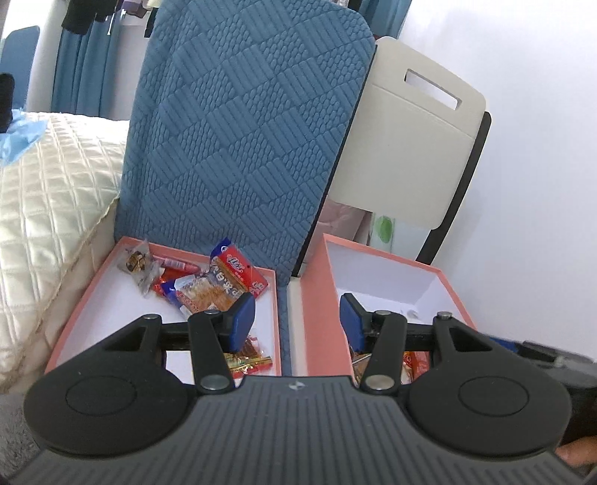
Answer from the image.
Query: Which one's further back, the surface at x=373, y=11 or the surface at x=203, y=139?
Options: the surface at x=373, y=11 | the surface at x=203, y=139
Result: the surface at x=373, y=11
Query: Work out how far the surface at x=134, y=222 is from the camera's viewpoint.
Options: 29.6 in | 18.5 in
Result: 18.5 in
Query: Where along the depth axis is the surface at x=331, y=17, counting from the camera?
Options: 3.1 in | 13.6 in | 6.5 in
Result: 13.6 in
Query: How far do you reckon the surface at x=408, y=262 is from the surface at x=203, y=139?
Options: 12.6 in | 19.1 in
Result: 19.1 in
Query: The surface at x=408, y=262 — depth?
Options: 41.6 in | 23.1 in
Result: 23.1 in
